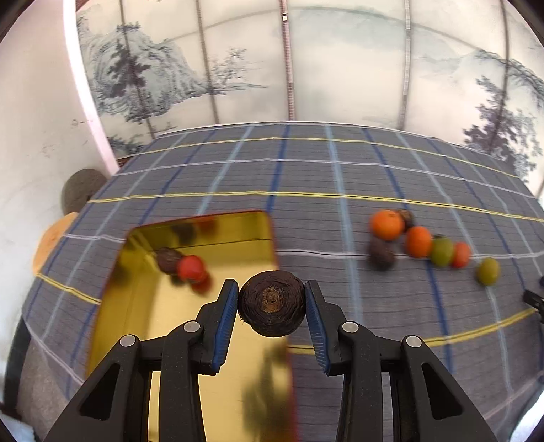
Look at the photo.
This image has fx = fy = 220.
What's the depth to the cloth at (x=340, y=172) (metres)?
0.367 m.
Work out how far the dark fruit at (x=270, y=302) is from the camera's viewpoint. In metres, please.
I'd estimate 0.113 m.
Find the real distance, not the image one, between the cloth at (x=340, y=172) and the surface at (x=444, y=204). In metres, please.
I get 0.201 m.
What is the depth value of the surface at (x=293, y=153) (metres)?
0.432 m, roughly.
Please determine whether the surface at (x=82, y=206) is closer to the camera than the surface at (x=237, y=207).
no
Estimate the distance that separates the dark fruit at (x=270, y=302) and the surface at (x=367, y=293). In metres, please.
That's roughly 0.138 m.
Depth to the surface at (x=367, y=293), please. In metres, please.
Roughly 0.203 m from the viewpoint.
